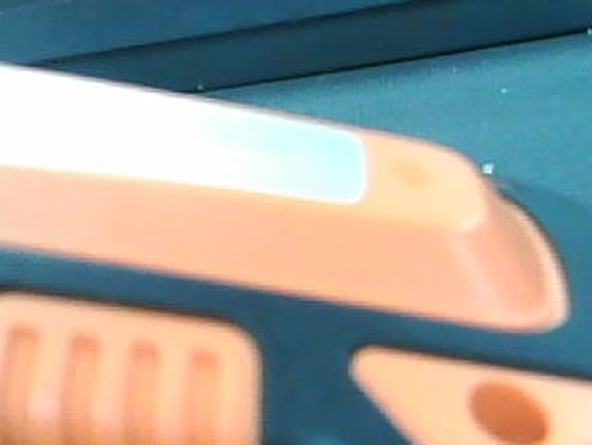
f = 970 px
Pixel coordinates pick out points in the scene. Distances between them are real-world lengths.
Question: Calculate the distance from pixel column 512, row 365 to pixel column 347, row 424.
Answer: 1.4 cm

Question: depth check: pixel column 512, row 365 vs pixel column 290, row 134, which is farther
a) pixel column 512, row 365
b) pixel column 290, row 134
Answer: b)

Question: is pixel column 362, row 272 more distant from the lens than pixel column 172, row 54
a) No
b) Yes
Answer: a)

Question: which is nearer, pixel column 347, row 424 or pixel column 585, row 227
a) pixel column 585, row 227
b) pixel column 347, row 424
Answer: b)

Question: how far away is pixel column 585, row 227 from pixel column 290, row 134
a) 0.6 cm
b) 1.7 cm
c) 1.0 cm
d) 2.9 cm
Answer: d)

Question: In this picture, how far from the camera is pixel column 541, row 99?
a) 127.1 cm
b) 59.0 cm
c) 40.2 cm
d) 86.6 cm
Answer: b)

